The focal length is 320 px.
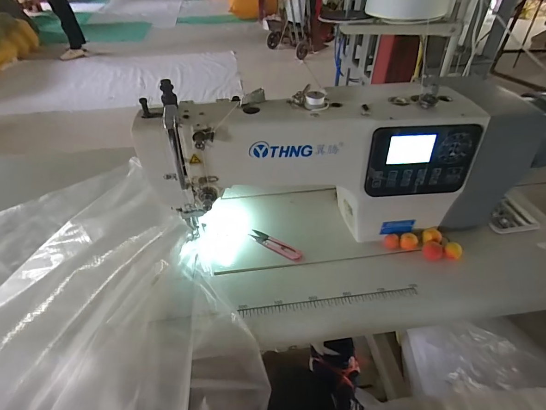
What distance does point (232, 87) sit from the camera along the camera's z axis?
8.643ft

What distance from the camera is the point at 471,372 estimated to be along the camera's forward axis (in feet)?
2.617

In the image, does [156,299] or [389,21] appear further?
[389,21]

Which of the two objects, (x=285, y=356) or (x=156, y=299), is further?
(x=285, y=356)

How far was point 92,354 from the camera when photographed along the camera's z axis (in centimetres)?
38.8

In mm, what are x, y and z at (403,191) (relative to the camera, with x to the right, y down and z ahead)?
(188, -20, 464)

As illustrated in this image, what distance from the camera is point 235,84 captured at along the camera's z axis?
2688 mm

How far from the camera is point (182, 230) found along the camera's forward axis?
0.549m

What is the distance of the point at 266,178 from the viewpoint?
451mm

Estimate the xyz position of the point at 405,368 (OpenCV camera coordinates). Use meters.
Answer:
(0.414, 0.508, 1.005)

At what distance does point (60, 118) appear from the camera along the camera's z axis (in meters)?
2.045

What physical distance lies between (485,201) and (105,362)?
0.619 metres

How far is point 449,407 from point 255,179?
1.939ft

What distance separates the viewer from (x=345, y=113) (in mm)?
421

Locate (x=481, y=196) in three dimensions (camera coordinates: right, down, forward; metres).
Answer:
(0.360, -0.014, 0.555)

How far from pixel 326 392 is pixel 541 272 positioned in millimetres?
413

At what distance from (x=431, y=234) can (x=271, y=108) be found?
0.329 metres

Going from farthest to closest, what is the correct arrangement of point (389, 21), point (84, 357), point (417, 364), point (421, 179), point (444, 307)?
point (417, 364), point (389, 21), point (444, 307), point (421, 179), point (84, 357)

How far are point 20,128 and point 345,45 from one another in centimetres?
202.2

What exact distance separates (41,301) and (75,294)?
35mm

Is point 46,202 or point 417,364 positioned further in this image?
point 417,364

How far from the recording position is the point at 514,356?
80.6cm

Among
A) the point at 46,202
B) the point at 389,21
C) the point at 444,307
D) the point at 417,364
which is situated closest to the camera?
the point at 444,307
